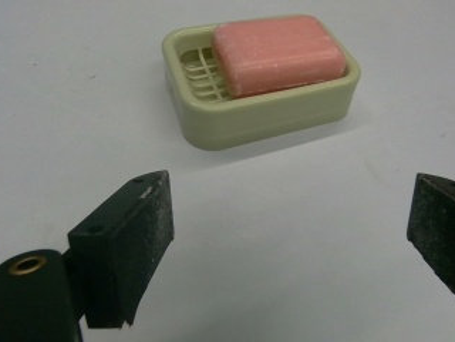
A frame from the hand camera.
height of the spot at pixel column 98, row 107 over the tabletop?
0.0 inches
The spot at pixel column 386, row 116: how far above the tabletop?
0.0 inches
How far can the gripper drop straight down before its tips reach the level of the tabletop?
2.4 inches
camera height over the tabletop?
6.2 inches
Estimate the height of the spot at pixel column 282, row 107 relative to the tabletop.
1.0 inches
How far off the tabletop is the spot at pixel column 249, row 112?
1.1 inches
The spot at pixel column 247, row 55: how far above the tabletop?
1.8 inches
